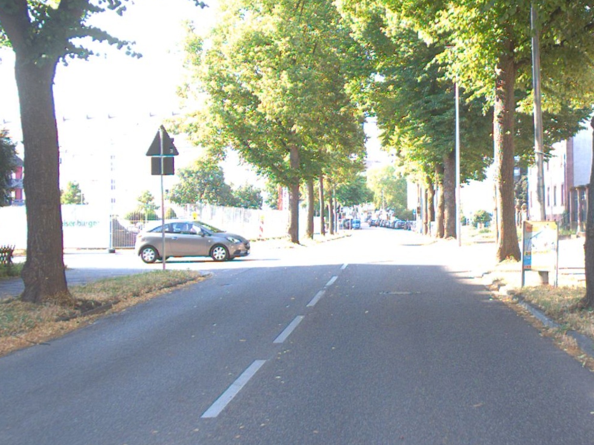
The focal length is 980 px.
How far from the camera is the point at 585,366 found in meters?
9.38

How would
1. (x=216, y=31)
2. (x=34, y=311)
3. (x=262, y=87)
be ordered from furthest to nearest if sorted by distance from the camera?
(x=216, y=31)
(x=262, y=87)
(x=34, y=311)

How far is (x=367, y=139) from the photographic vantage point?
7932 centimetres

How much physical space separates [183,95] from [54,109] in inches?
1395

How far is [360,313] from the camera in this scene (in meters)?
15.0

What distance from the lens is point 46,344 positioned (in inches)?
507

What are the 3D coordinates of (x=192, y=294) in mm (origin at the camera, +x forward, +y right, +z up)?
(19697, -2043, -1367)

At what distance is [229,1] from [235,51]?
248 cm

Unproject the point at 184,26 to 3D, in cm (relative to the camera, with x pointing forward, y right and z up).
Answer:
(5085, -571, 958)

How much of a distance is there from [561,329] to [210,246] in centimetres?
2401

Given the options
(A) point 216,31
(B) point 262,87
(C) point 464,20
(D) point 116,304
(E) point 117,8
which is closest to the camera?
(E) point 117,8

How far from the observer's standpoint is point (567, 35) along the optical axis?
22.4 m

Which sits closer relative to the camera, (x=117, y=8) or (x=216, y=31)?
(x=117, y=8)

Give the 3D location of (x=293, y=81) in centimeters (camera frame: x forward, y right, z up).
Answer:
(4727, -15, 650)

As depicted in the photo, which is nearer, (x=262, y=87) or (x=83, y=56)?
(x=83, y=56)

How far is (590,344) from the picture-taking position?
10482mm

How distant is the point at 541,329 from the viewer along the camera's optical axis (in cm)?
1242

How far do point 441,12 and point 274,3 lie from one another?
2774cm

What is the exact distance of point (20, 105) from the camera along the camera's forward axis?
15815 mm

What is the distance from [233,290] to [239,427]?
13485mm

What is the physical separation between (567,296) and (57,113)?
863 centimetres

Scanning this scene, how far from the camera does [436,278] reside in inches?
869

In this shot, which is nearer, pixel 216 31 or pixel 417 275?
pixel 417 275
